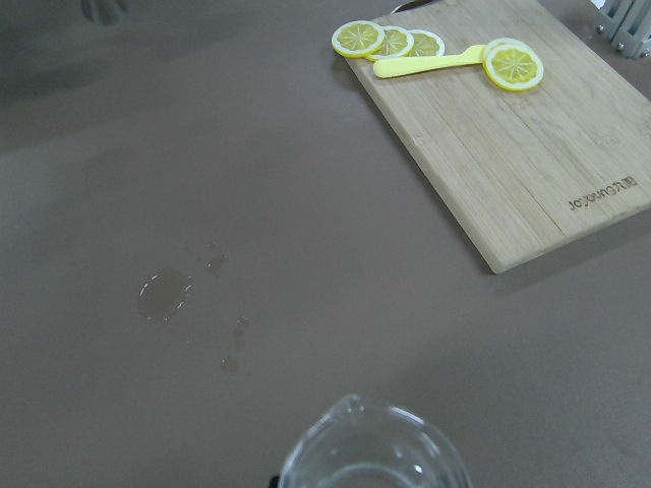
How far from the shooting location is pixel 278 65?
532 millimetres

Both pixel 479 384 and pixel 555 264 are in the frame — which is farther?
pixel 555 264

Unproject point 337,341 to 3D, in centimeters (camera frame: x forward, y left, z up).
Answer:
(36.6, -0.8, -7.7)

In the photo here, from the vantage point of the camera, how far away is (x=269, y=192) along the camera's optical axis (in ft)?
1.447

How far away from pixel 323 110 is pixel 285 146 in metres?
0.063

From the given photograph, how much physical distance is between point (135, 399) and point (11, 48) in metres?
0.476

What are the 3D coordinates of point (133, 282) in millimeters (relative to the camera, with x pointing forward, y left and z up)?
(398, 163, -34)

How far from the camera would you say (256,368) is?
0.357 meters

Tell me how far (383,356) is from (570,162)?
0.248 meters

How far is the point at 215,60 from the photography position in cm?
54.0

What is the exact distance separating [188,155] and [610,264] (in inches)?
15.60

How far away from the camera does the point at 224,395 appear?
0.347 m

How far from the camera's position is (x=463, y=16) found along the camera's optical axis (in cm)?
53.9

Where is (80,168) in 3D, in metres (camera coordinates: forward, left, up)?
(0.463, 0.242, 0.073)

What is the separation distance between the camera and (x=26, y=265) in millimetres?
408

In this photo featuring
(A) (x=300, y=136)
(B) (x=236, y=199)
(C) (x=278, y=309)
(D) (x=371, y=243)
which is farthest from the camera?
(A) (x=300, y=136)

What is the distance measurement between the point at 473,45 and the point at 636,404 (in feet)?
1.208

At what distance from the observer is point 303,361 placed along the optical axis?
0.359 metres

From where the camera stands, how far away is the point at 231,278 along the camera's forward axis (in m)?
0.397

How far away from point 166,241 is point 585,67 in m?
0.457

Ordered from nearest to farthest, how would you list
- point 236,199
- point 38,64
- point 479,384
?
point 479,384, point 236,199, point 38,64

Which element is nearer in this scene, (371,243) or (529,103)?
(371,243)

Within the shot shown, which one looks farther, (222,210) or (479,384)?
(222,210)
